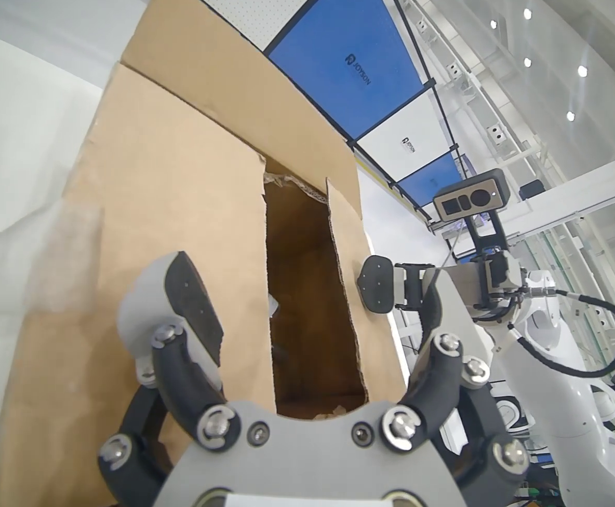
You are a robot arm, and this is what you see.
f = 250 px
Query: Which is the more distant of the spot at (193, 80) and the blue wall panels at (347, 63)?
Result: The blue wall panels at (347, 63)
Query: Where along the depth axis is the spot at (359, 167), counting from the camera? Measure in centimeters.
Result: 324 centimeters
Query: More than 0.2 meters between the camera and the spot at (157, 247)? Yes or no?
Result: No
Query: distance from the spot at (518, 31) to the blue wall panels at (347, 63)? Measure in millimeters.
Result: 6795 millimeters
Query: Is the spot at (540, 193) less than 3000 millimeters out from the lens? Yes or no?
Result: No
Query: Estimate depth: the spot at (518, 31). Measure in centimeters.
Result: 537 centimeters
